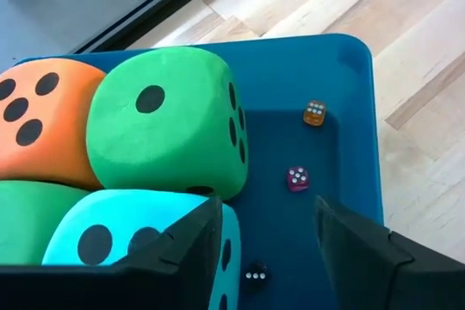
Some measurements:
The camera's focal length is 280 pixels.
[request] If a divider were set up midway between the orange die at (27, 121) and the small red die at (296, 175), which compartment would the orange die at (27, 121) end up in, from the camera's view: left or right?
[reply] left
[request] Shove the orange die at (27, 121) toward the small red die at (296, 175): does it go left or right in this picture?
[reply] right
